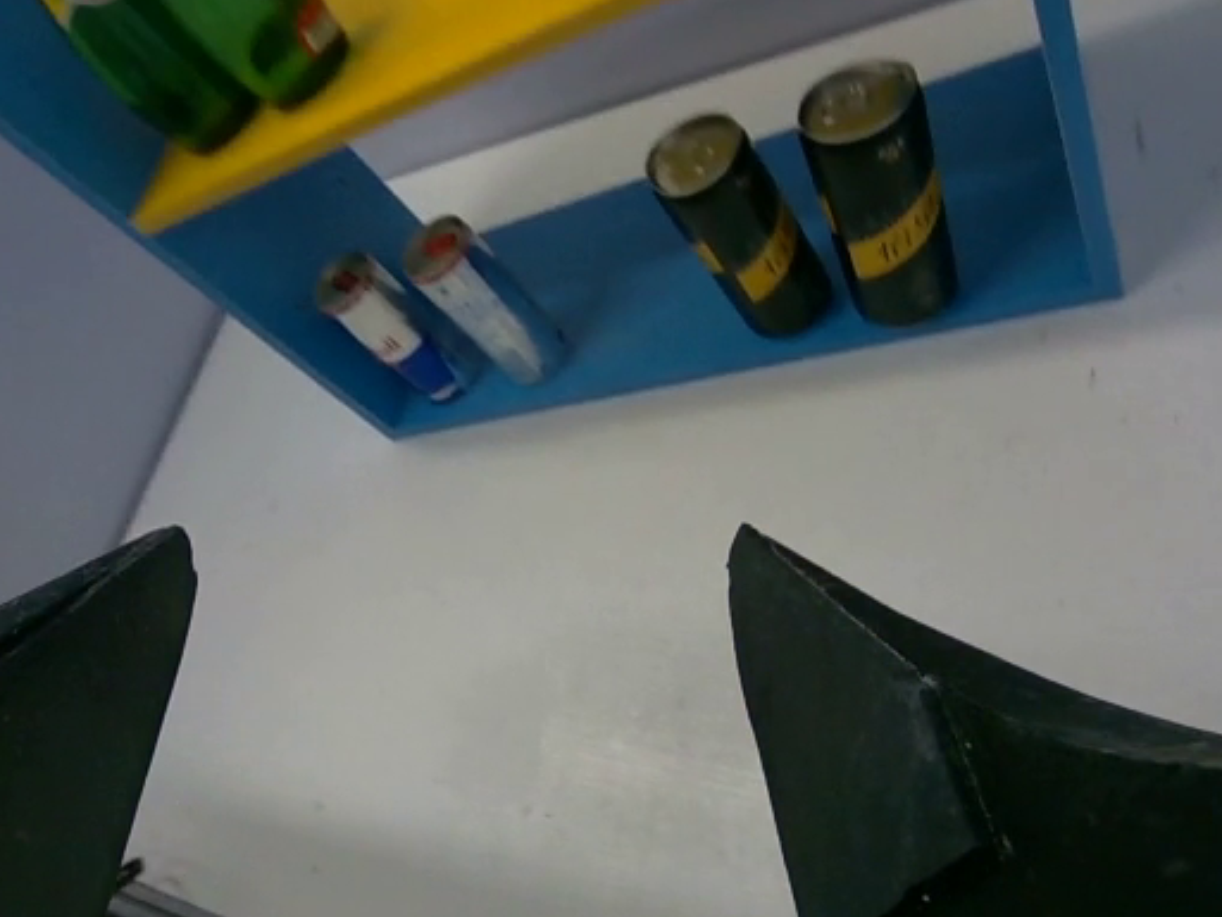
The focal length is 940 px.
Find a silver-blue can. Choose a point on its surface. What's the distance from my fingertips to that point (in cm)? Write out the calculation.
Where the fingertips would meet: at (455, 554), depth ≈ 14.9 cm
Silver-blue can: at (451, 265), depth ≈ 59.8 cm
Ahead = object depth − fingertip depth = 59.8 − 14.9 = 44.9 cm
Right of the fingertips ≈ -1.9 cm
Down from the fingertips ≈ -12.9 cm
Total distance = √(ahead² + right² + down²) = √(44.9² + (-1.9)² + (-12.9)²) = 46.8 cm
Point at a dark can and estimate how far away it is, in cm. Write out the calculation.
Pixel: (868, 146)
Opposite edges: (824, 206), (939, 183)
Size in the image = √((939 − 824)² + (206 − 183)²) = 117 px
Real size ≈ 5.5 cm
Depth = focal length × real size ÷ size in the image = 940 × 5.5 ÷ 117 = 44.2 cm
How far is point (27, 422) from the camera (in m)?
0.898
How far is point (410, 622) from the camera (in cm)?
65.7
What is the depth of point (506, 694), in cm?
58.1
